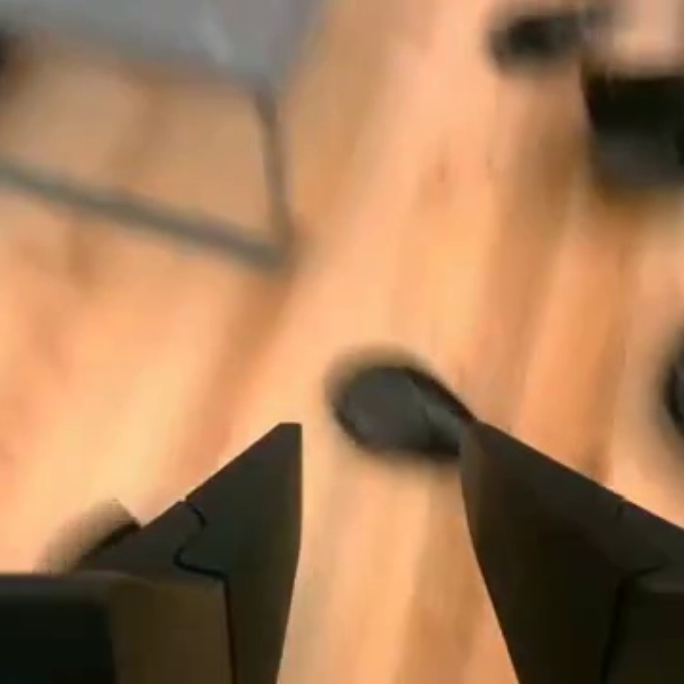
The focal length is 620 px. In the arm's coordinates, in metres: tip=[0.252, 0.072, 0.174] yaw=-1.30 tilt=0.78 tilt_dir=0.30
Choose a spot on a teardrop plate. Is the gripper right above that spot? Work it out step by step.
Teardrop plate: pixel (401, 407)
Going straight down, the gripper lands at: (366, 562)
Error right in the image ≈ 0.018 m
Error up in the image ≈ 0.070 m
Image right, in the arm's axes = (cos(yaw), sin(yaw)) = (cos(-1.30), sin(-1.30)) = (0.267, -0.964)
Image up, in the arm's axes = (-sin(yaw), cos(yaw)) = (0.964, 0.267)
Move = error right · image right + error up · image up = 0.018 · (0.267, -0.964) + 0.070 · (0.964, 0.267) = (0.072, 0.001) m
Goal = tip + move = (0.252, 0.072) + (0.072, 0.001) = (0.324, 0.073) m
Distance to move = √(0.072² + 0.001²) = 0.072 m
Lined up (within 0.02 m)? 0.072 ≥ 0.02, so no
